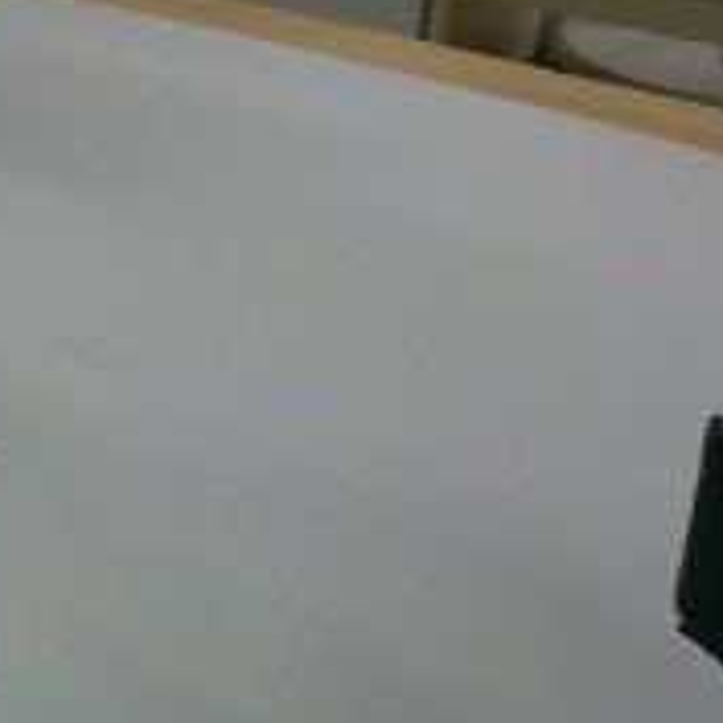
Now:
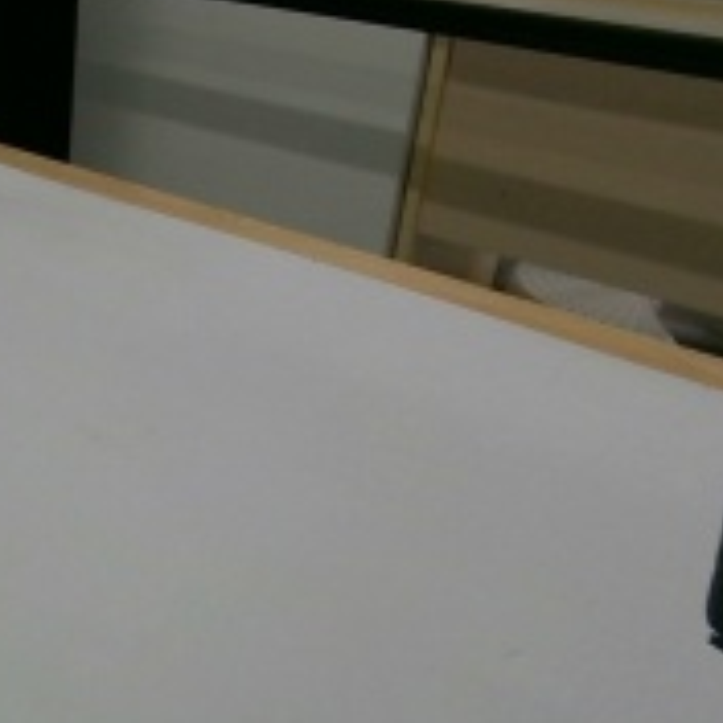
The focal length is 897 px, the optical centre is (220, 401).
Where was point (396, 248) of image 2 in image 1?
[428, 21]
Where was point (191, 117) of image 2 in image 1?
out of view
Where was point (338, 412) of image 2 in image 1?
[394, 275]
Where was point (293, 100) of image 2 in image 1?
out of view
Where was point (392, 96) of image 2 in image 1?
out of view
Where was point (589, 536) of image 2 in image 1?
out of view
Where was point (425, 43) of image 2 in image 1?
out of view
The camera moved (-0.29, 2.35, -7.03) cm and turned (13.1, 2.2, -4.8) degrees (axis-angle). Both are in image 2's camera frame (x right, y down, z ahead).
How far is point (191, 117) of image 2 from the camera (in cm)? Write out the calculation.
Match in image 1: out of view, so can't triangulate
Estimated depth ~ 169.4 cm
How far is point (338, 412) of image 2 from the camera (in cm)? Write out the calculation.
Match in image 1: (394, 275)
Lens distortion: small
Corrected for the turn = (394, 275) rotated by (-13.1, -2.2, 4.8) degrees = (359, 494)
Disparity in y = 494 - 412 = 82 px
Pixels from centre = 494 - 401 = 93 px
Depth = (focal length * move down - pixels from centre * move ahead) / disparity = (897 * 2.35 - 93 * (-7.03)) / 82 = (2107.95 - (-653.79)) / 82 = 2761.74 / 82 = 33.7 cm
